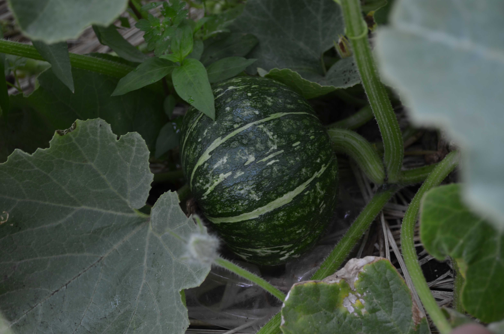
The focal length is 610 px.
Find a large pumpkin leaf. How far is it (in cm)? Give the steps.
Pixel: (100, 104)
Endpoints: (34, 91), (165, 117)
Size in the image = sqrt((165 - 34)^2 + (117 - 91)^2) = 134 px
True size: about 13.7 cm
Depth = focal length * true size / size in the image = 610 * 13.7 / 134 = 62.4 cm
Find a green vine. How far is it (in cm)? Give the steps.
Pixel: (359, 152)
Endpoints: (332, 128), (384, 177)
Size in the image = sqrt((384 - 332)^2 + (177 - 128)^2) = 71 px
True size: about 6.9 cm
Depth = focal length * true size / size in the image = 610 * 6.9 / 71 = 59.3 cm
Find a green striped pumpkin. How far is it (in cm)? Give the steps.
Pixel: (261, 170)
Endpoints: (231, 79), (290, 259)
Size in the image = sqrt((290 - 231)^2 + (259 - 79)^2) = 189 px
True size: about 16.5 cm
Depth = focal length * true size / size in the image = 610 * 16.5 / 189 = 53.3 cm
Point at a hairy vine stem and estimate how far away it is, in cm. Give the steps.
Pixel: (354, 232)
Endpoints: (318, 279), (392, 185)
Size in the image = sqrt((392 - 318)^2 + (279 - 185)^2) = 120 px
True size: about 11.3 cm
Depth = focal length * true size / size in the image = 610 * 11.3 / 120 = 57.4 cm
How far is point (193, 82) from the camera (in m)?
0.525
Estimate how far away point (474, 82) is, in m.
0.358
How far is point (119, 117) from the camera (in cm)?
63.9
